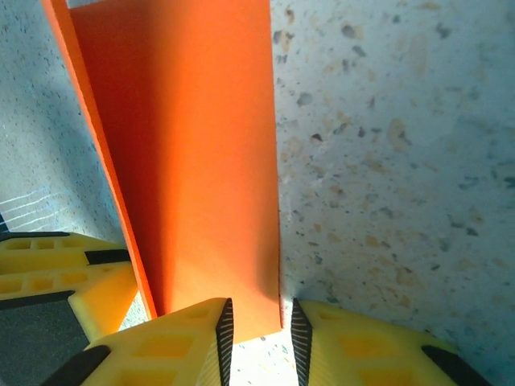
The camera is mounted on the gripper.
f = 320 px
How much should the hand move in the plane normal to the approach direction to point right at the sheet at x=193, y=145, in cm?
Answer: left: 2.1 cm, up: 4.4 cm
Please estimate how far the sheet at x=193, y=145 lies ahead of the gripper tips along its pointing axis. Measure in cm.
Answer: 2.4 cm
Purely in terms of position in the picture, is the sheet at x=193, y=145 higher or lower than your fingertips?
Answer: higher
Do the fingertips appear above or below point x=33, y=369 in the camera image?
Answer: above
